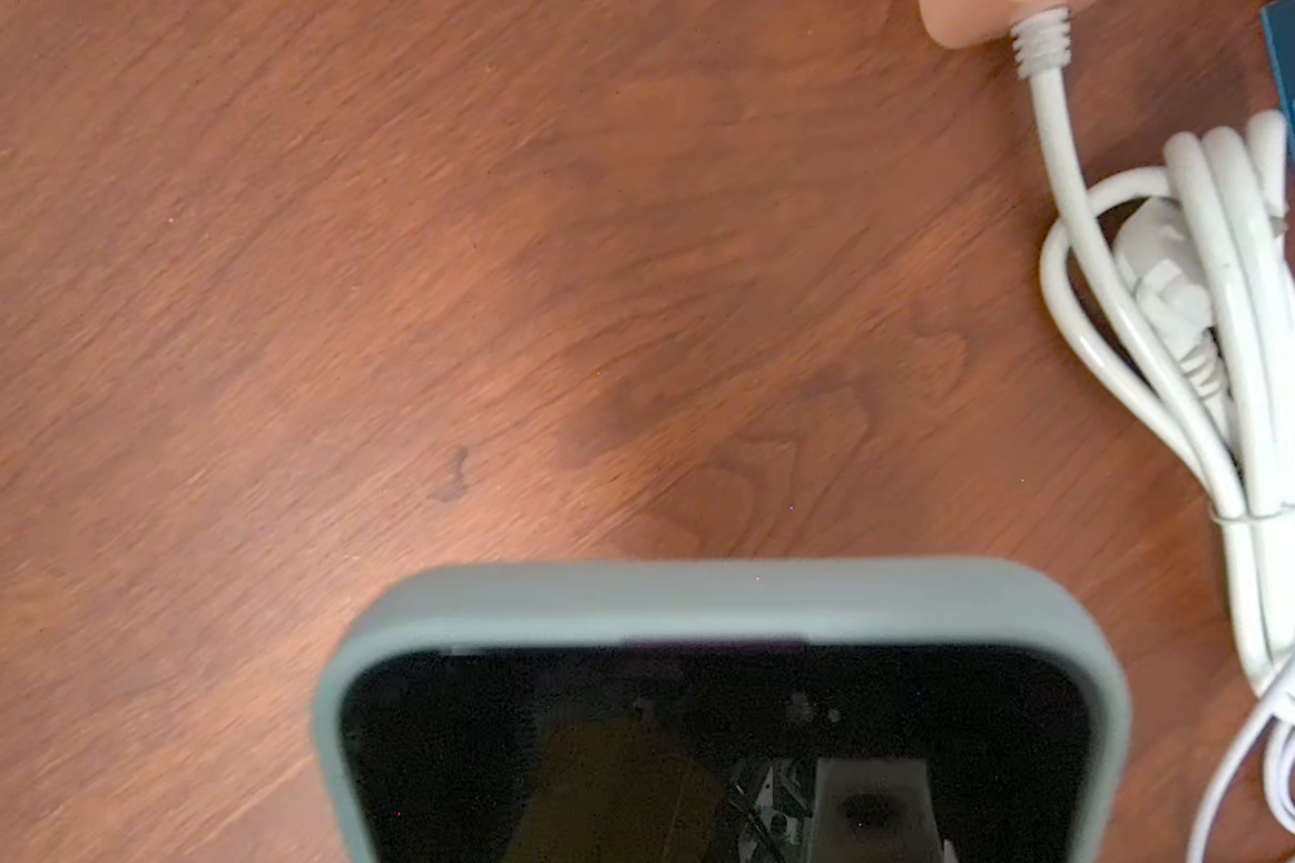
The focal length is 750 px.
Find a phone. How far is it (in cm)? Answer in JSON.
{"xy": [720, 805], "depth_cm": 7.6}
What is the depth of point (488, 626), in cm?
6.5
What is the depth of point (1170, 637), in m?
0.248
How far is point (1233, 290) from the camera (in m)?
0.179
